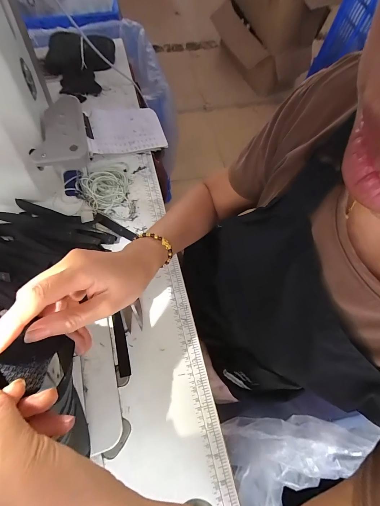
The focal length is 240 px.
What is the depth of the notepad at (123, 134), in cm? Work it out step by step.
Opposite edges: (87, 139), (165, 137)
Physical size ≈ 14.7 cm
Size in the image = sqrt((165 - 87)^2 + (139 - 137)^2) = 78 px
Distance from the camera = focal length * physical size / size in the image = 240 * 14.7 / 78 = 45.2 cm
